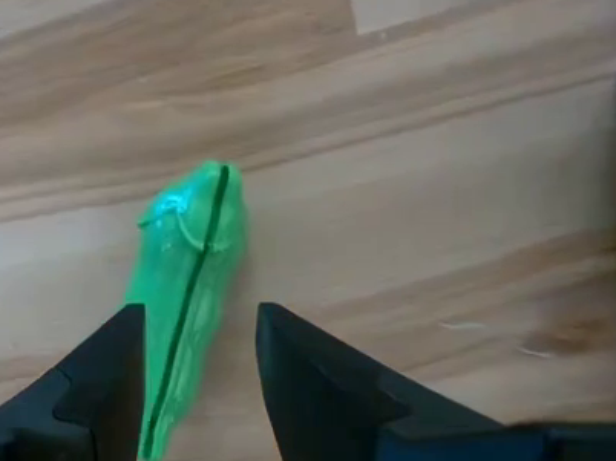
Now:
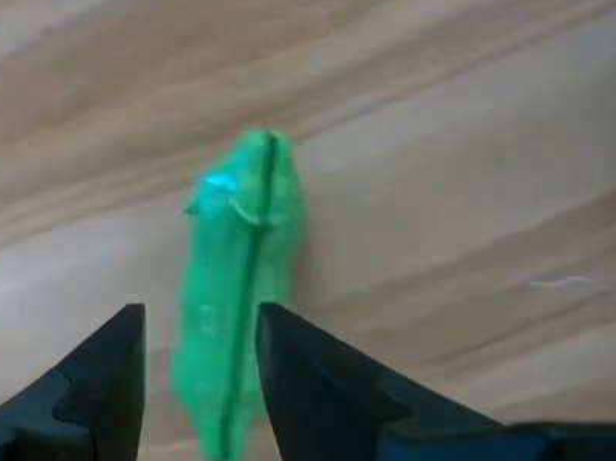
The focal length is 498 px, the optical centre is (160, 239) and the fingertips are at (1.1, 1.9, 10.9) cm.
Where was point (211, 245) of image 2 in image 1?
[158, 260]
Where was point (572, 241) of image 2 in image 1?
[475, 292]
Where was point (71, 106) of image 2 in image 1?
[42, 105]
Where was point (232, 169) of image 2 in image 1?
[185, 193]
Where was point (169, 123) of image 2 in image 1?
[133, 136]
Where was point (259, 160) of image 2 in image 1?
[210, 189]
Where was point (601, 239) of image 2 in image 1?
[499, 294]
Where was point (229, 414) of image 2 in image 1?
[156, 415]
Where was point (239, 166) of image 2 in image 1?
[192, 192]
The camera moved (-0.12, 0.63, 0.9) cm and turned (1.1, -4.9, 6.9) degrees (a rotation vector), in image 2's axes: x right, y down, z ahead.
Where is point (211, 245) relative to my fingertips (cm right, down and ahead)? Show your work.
Same point in image 1: (158, 260)
Lens distortion: small
Without the rotation = (158, 260) rotated by (-1.1, 4.9, -6.9) degrees = (204, 267)
Parallax in y = 267 - 245 = 22 px
Pixels from centre = 267 - 239 = 28 px
Depth = (focal length · move down - pixels from centre · move ahead) / parallax = (498 · 0.63 - 28 · 0.9) / 22 = (313.74 - 25.2) / 22 = 288.54 / 22 = 13.1 cm
Right of the camera = (x - centre x) · depth / focal length = (211 - 160) · 13.1 / 498 = 1.3 cm
Down from the camera = (y - centre y) · depth / focal length = (245 - 239) · 13.1 / 498 = 0.2 cm
From the fingertips = (right, down, depth) - fingertips = (1.3, 0.2, 13.1) - (1.1, 1.9, 10.9) = (0.2, -1.7, 2.2) cm
Between the fingers? no
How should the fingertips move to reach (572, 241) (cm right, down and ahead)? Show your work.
Same point in image 1: (475, 292)
Lens distortion: small
Without the rotation = (475, 292) rotated by (-1.1, 4.9, -6.9) degrees = (544, 262)
Parallax in x = 544 - 572 = -28 px
Pixels from centre = 544 - 160 = 384 px
Depth = (focal length · move right - pixels from centre · move ahead) / parallax = (498 · (-0.12) - 384 · 0.9) / (-28) = (-59.76 - 345.6) / (-28) = -405.36 / (-28) = 14.5 cm
Right of the camera = (x - centre x) · depth / focal length = (572 - 160) · 14.5 / 498 = 12.0 cm
Down from the camera = (y - centre y) · depth / focal length = (241 - 239) · 14.5 / 498 = 0.1 cm
From the fingertips = (right, down, depth) - fingertips = (12.0, 0.1, 14.5) - (1.1, 1.9, 10.9) = (10.9, -1.8, 3.6) cm
Between the fingers? no
